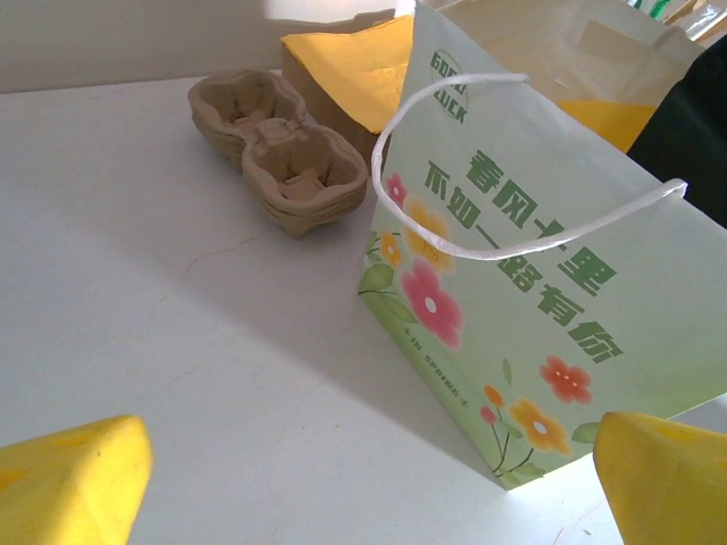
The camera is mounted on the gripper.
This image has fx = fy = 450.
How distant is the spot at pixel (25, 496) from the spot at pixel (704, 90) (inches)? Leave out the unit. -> 8.5
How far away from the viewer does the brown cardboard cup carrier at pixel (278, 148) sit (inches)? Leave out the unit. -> 16.9
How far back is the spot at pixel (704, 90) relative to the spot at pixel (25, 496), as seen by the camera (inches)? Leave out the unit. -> 3.7
